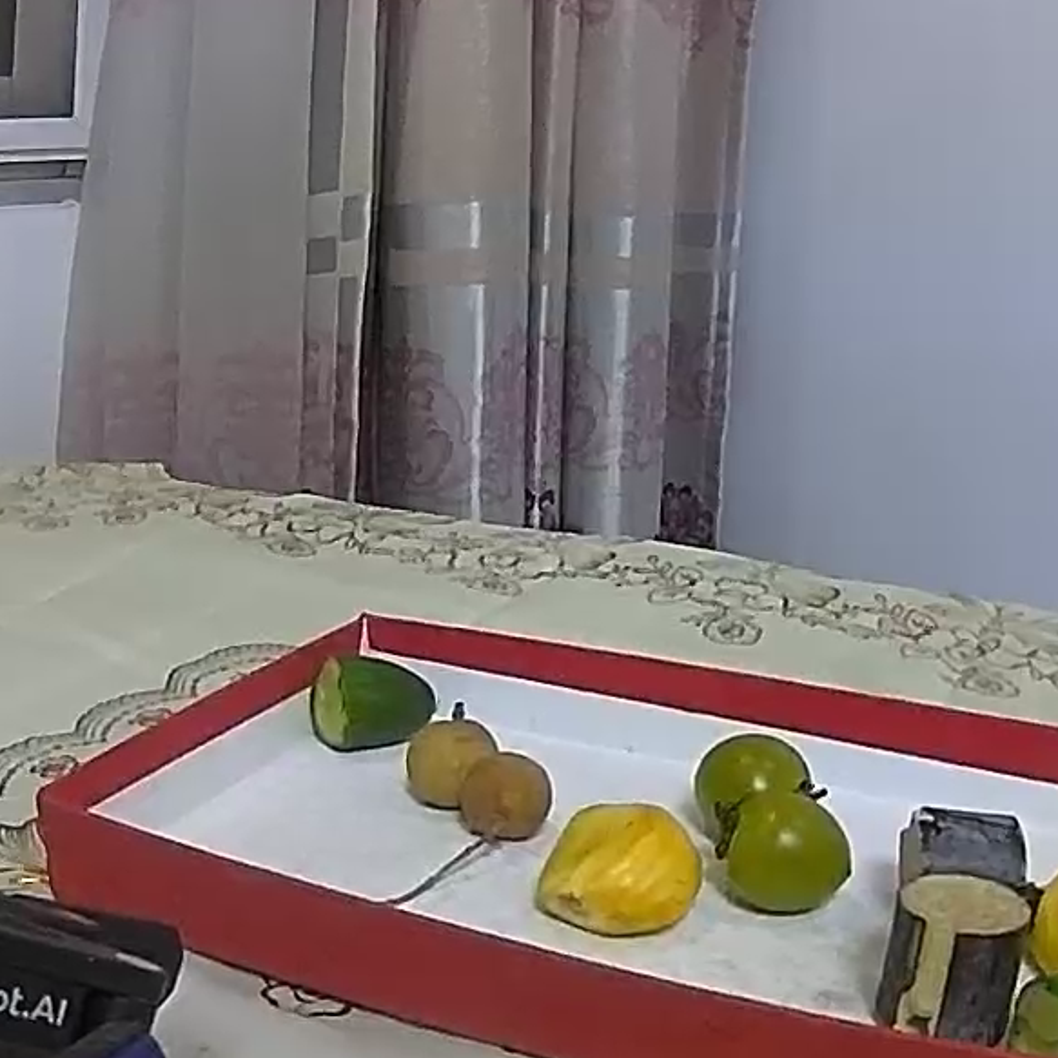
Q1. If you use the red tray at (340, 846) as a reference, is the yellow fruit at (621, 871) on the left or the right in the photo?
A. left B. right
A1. B. right

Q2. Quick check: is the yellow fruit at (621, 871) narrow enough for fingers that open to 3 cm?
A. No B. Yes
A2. A. No

